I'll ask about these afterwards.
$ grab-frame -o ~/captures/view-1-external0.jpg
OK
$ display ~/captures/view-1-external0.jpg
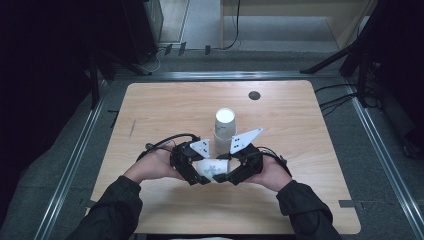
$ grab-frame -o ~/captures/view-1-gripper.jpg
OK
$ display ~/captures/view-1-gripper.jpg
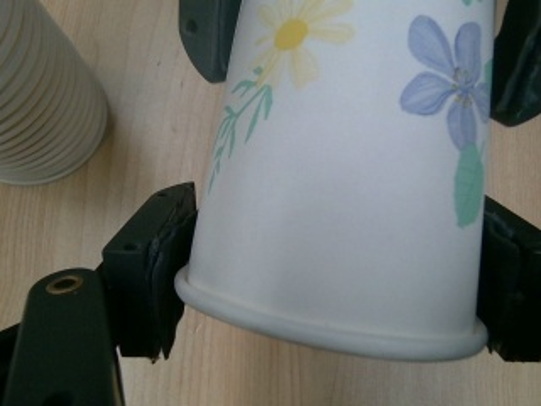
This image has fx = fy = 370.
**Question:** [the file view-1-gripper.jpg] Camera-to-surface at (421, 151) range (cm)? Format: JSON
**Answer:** {"value_cm": 5.3}

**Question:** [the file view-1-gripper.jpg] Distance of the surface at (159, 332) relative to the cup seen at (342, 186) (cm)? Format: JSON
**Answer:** {"value_cm": 4.7}

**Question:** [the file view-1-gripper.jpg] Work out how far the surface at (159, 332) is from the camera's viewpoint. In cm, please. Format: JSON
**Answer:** {"value_cm": 7.3}

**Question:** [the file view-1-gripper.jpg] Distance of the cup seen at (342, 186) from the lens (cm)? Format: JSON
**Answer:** {"value_cm": 5.2}

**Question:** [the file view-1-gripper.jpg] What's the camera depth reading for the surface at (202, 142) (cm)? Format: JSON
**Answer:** {"value_cm": 19.1}

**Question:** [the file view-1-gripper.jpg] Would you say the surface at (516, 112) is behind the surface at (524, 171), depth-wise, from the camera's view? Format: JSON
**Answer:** {"value": false}

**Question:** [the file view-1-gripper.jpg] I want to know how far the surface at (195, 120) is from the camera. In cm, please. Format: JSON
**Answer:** {"value_cm": 19.3}

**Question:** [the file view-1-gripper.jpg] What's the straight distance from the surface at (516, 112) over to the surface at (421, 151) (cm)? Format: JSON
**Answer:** {"value_cm": 3.5}

